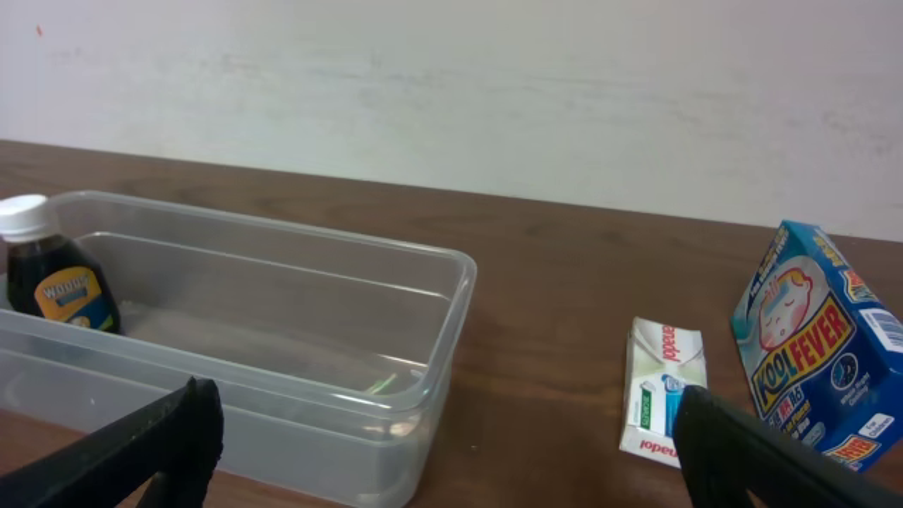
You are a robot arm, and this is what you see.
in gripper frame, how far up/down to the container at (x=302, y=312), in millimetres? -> For the arm to point straight at the container at (x=302, y=312), its up/down shift in the gripper frame is 116 millimetres down.
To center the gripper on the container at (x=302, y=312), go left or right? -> I'd say left.
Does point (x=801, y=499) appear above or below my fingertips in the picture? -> Point (x=801, y=499) appears below the fingertips in the picture.
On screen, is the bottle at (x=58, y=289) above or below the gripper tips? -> The bottle at (x=58, y=289) appears above the gripper tips in the shot.
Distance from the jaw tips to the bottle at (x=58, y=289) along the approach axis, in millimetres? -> 188 millimetres ahead.
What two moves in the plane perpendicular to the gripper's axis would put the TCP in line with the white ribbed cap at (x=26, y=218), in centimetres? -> It's 26.1 centimetres left and 2.6 centimetres down in the gripper's frame.
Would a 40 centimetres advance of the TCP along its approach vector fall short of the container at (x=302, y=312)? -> no
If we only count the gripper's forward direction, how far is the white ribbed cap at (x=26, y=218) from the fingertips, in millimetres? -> Close to 189 millimetres.
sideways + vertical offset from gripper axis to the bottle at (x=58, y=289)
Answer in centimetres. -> In gripper coordinates, pointing the fingers straight at the bottle at (x=58, y=289) calls for a shift of 25.8 centimetres left and 7.6 centimetres down.
